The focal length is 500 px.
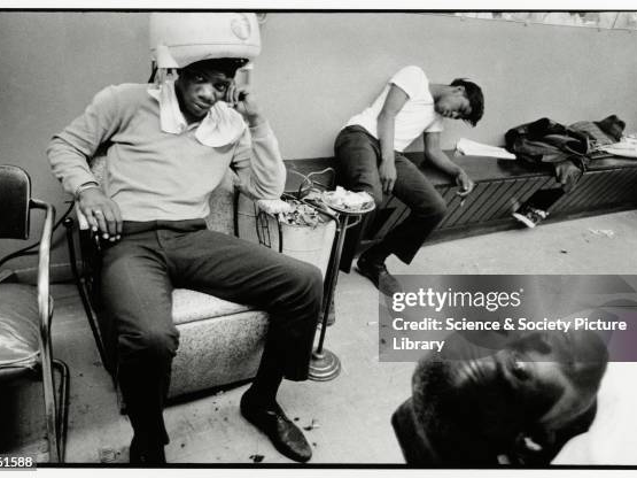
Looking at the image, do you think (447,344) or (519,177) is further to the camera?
(519,177)

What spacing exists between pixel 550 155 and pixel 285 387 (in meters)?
2.38

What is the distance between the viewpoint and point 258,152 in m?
1.80

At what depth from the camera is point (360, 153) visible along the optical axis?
8.42 ft

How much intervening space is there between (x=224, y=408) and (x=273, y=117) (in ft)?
5.07

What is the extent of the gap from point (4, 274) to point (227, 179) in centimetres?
111

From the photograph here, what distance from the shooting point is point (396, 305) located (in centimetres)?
247

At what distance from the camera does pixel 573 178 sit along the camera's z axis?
3.29 m

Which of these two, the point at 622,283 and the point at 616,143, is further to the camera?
the point at 616,143

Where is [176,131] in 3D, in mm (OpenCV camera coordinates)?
(-480, -362, 1679)

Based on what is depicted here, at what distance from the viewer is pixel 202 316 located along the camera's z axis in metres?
1.58

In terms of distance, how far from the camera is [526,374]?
5.86ft

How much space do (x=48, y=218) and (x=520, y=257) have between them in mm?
2754

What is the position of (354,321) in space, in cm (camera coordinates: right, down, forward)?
(17, 39, 239)

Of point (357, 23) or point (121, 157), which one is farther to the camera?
point (357, 23)

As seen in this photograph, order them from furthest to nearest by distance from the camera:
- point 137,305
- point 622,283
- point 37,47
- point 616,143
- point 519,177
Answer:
point 616,143
point 519,177
point 622,283
point 37,47
point 137,305

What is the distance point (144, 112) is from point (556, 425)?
1.74 meters

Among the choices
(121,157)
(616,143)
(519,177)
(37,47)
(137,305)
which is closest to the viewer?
(137,305)

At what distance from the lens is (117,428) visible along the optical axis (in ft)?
5.54

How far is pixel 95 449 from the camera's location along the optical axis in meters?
1.60

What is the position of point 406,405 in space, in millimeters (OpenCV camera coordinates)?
(334, 626, 1886)

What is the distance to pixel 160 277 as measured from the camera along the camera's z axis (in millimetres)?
1532

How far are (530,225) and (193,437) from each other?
282cm
